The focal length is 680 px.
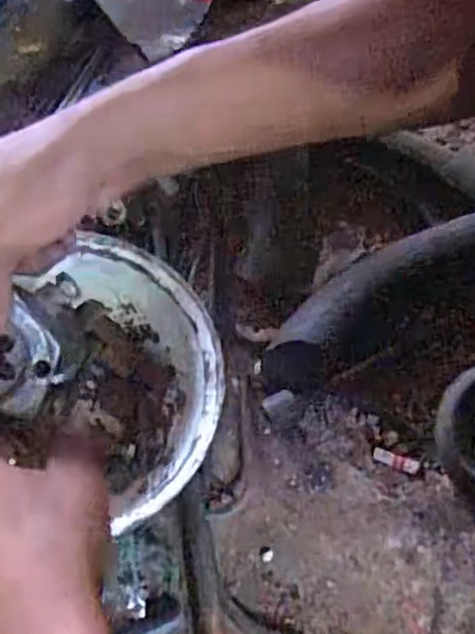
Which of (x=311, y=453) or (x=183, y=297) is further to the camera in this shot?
(x=311, y=453)

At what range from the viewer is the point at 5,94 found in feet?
2.344

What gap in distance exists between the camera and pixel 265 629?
0.504m

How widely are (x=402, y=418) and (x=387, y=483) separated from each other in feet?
0.173

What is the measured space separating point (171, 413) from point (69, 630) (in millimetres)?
280

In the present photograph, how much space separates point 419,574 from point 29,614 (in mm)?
329

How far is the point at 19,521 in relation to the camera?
0.299 metres

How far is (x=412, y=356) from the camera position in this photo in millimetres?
584

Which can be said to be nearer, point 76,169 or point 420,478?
point 76,169

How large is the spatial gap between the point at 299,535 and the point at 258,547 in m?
0.031

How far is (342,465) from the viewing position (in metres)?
0.554

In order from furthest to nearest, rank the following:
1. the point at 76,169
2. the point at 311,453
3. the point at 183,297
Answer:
the point at 311,453 > the point at 183,297 > the point at 76,169

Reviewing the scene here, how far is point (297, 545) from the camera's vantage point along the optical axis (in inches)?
20.80

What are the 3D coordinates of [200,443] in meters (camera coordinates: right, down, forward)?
(-0.025, 0.081, 0.462)

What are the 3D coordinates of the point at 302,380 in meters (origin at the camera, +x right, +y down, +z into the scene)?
(0.052, 0.049, 0.573)

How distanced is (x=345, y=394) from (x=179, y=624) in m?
0.208

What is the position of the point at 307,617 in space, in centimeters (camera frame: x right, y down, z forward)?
(4.6, 20.4, 50.8)

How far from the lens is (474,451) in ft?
1.736

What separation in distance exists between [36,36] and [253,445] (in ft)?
1.758

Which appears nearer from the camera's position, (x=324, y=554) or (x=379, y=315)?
(x=324, y=554)

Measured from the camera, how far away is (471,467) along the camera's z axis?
528mm

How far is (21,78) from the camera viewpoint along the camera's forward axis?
28.63 inches

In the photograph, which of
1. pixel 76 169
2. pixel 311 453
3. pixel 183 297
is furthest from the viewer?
pixel 311 453
